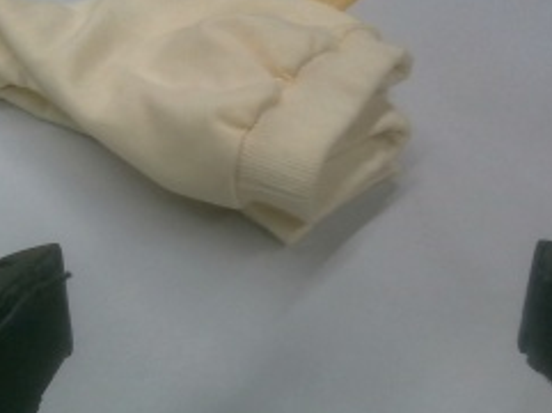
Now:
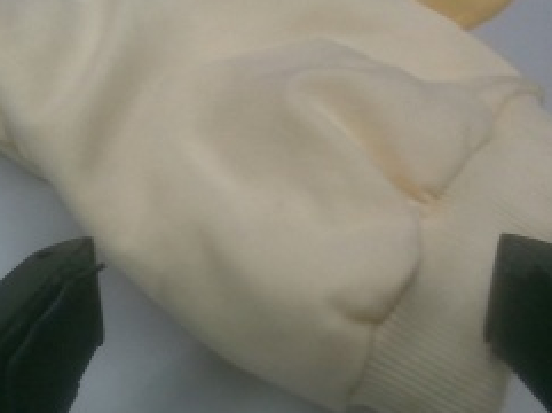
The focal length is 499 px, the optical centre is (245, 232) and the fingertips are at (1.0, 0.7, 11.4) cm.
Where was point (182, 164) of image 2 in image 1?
[136, 75]
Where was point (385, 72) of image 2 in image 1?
[265, 15]
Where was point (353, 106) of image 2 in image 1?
[242, 31]
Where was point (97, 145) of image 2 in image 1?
[81, 70]
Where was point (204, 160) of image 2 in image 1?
[150, 72]
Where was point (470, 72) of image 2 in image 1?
[330, 23]
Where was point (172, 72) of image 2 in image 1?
[135, 41]
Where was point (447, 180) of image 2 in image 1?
[299, 64]
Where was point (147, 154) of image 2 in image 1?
[114, 74]
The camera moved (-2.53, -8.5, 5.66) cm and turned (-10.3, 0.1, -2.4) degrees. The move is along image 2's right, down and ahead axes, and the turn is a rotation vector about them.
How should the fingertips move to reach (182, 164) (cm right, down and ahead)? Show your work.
In image 1: (136, 75)
Lens distortion: small
Without the rotation = (136, 75) rotated by (10.3, -0.1, 2.4) degrees = (136, -36)
Shift in y = -36 − 164 = -200 px
Pixels from centre = -36 − 232 = -268 px
Depth = (focal length × move down − pixels from centre × move ahead) / shift = (499 × (-8.5) − (-268) × 5.66) / (-200) = (-4241.5 − (-1516.88)) / (-200) = -2724.62 / (-200) = 13.6 cm
Right of the camera = (x − centre x) × depth / focal length = (182 − 245) × 13.6 / 499 = -1.7 cm
Down from the camera = (y − centre y) × depth / focal length = (164 − 232) × 13.6 / 499 = -1.9 cm
From the fingertips = (right, down, depth) − fingertips = (-1.7, -1.9, 13.6) − (1.0, 0.7, 11.4) = (-2.7, -2.6, 2.2) cm
If I closed now, would that point be between the fingertips? no
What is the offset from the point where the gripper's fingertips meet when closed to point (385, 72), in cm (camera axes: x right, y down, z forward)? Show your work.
In image 1: (265, 15)
Lens distortion: small
Without the rotation = (265, 15) rotated by (10.3, -0.1, 2.4) degrees = (278, -101)
Shift in y = -101 − 72 = -173 px
Pixels from centre = -101 − 232 = -333 px
Depth = (focal length × move down − pixels from centre × move ahead) / shift = (499 × (-8.5) − (-333) × 5.66) / (-173) = (-4241.5 − (-1884.78)) / (-173) = -2356.72 / (-173) = 13.6 cm
Right of the camera = (x − centre x) × depth / focal length = (385 − 245) × 13.6 / 499 = 3.8 cm
Down from the camera = (y − centre y) × depth / focal length = (72 − 232) × 13.6 / 499 = -4.4 cm
From the fingertips = (right, down, depth) − fingertips = (3.8, -4.4, 13.6) − (1.0, 0.7, 11.4) = (2.8, -5.1, 2.2) cm
If I closed now, would that point be between the fingertips? no
